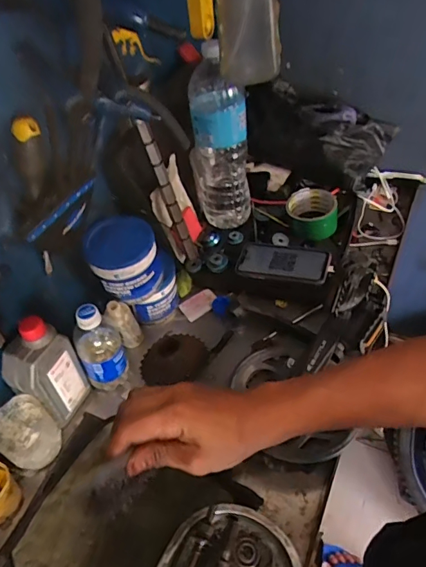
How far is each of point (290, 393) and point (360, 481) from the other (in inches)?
44.62

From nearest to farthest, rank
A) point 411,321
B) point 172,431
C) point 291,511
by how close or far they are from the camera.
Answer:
1. point 172,431
2. point 291,511
3. point 411,321

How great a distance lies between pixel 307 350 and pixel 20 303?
40.5cm

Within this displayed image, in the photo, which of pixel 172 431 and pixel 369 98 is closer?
pixel 172 431

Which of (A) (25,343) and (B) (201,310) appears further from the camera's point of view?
(B) (201,310)

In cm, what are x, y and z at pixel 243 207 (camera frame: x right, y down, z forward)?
(5.7, -14.3, 84.6)

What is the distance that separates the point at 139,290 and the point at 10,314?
186 mm

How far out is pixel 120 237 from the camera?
652mm

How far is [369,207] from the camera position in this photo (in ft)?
2.93

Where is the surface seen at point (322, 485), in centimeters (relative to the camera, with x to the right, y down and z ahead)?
(14.0, 25.9, 57.5)

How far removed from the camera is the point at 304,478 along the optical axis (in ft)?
1.91

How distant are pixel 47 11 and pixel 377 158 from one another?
2.202 feet

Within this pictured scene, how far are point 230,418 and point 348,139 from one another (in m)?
0.64

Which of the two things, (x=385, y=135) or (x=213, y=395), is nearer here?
(x=213, y=395)

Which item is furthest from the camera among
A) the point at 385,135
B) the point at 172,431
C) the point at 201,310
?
the point at 385,135

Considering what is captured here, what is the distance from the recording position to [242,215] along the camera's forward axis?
0.84m

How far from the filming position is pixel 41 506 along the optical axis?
578mm

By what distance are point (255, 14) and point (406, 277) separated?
2.831 ft

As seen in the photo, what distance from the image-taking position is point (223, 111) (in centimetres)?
69.0

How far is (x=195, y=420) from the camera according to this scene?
366 mm

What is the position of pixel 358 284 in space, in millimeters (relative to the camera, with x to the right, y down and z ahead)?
(208, 1, 644)

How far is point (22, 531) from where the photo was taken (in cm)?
56.0

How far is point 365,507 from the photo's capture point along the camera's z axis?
1.31m
